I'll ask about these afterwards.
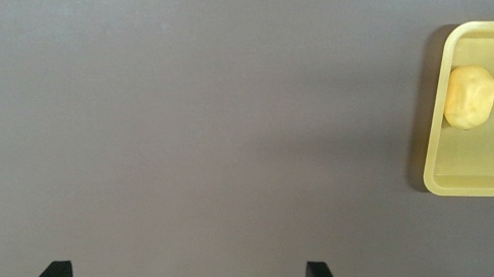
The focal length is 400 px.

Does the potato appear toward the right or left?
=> Right.
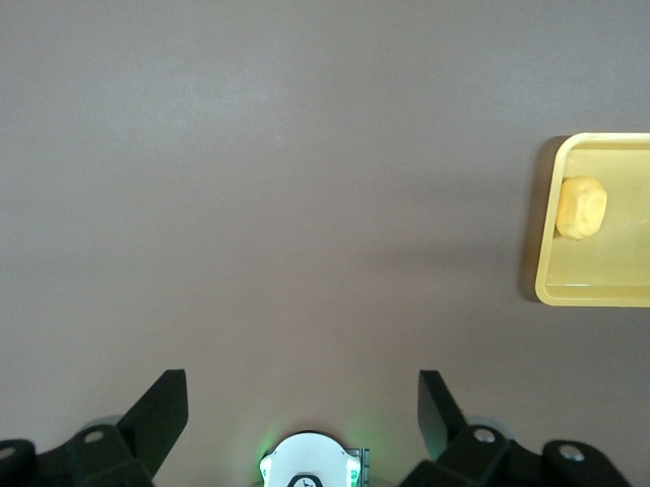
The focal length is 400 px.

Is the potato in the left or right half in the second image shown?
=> Right.
